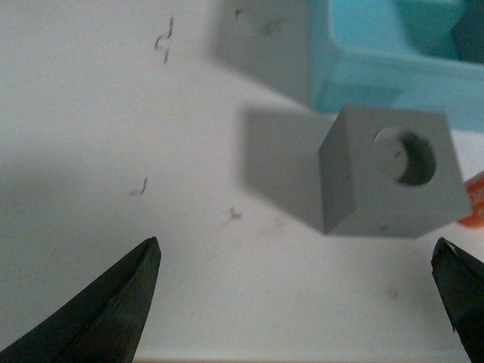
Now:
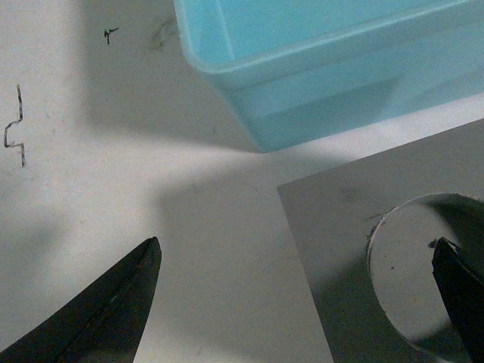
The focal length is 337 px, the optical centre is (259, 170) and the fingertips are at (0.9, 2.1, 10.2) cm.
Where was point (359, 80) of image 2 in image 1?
[388, 83]
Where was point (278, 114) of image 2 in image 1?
[344, 83]
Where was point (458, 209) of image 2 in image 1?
[411, 144]
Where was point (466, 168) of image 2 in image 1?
[421, 124]
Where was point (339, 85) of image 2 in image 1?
[380, 82]
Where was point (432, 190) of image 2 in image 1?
[405, 127]
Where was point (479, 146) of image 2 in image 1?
[428, 119]
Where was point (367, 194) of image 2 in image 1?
[380, 120]
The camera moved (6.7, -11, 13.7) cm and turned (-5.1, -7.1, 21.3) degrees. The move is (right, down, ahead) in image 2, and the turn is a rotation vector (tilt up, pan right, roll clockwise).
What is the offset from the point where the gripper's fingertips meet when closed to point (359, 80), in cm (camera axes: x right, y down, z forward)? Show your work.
Match in image 1: (388, 83)
Lens distortion: small
With the camera's turn undone = (388, 83) rotated by (5.1, 7.1, -21.3) degrees = (392, -8)
Disparity in y = -8 − 80 = -88 px
Pixels from centre = -8 − 170 = -178 px
Depth = (focal length × move down − pixels from centre × move ahead) ÷ disparity = (337 × (-11) − (-178) × 13.7) ÷ (-88) = (-3707 − (-2438.6)) ÷ (-88) = -1268.4 ÷ (-88) = 14.4 cm
Right of the camera = (x − centre x) × depth ÷ focal length = (359 − 259) × 14.4 ÷ 337 = 4.3 cm
Down from the camera = (y − centre y) × depth ÷ focal length = (80 − 170) × 14.4 ÷ 337 = -3.8 cm
Offset = (right, down, depth) − fingertips = (4.3, -3.8, 14.4) − (0.9, 2.1, 10.2) = (3.4, -5.9, 4.2) cm
Would the fingertips close on that exact spot? no
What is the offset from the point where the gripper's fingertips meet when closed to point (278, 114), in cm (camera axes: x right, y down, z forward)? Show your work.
Match in image 1: (344, 83)
Lens distortion: small
With the camera's turn undone = (344, 83) rotated by (5.1, 7.1, -21.3) degrees = (346, 12)
Disparity in y = 12 − 114 = -102 px
Pixels from centre = 12 − 170 = -158 px
Depth = (focal length × move down − pixels from centre × move ahead) ÷ disparity = (337 × (-11) − (-158) × 13.7) ÷ (-102) = (-3707 − (-2164.6)) ÷ (-102) = -1542.4 ÷ (-102) = 15.1 cm
Right of the camera = (x − centre x) × depth ÷ focal length = (278 − 259) × 15.1 ÷ 337 = 0.9 cm
Down from the camera = (y − centre y) × depth ÷ focal length = (114 − 170) × 15.1 ÷ 337 = -2.5 cm
Offset = (right, down, depth) − fingertips = (0.9, -2.5, 15.1) − (0.9, 2.1, 10.2) = (0.0, -4.6, 4.9) cm
Would the fingertips close on that exact spot? no
